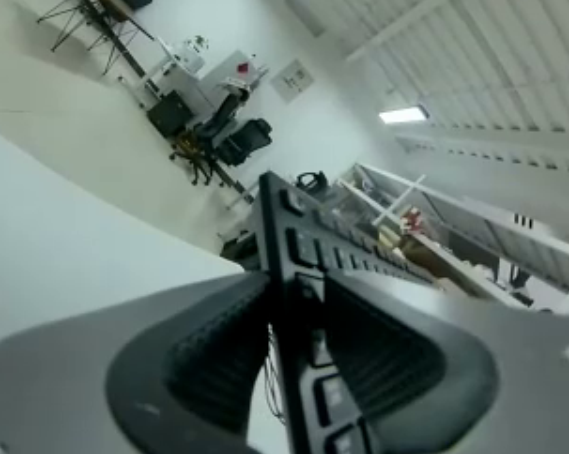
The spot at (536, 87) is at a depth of 64.0 in.
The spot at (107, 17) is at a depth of 124.3 in.
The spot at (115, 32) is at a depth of 132.8 in.
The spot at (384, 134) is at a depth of 176.0 in.
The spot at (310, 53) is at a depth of 150.7 in.
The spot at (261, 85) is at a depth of 152.9 in.
